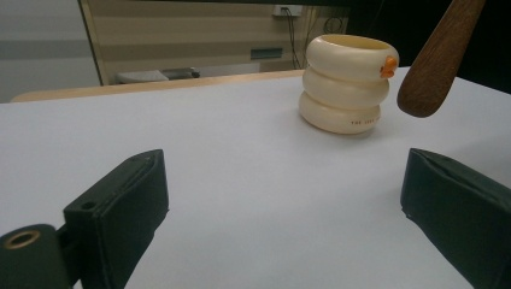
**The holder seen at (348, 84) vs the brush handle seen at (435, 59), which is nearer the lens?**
brush handle

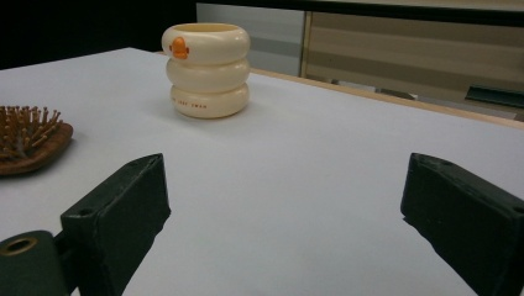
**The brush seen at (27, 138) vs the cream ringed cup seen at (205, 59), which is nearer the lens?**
brush

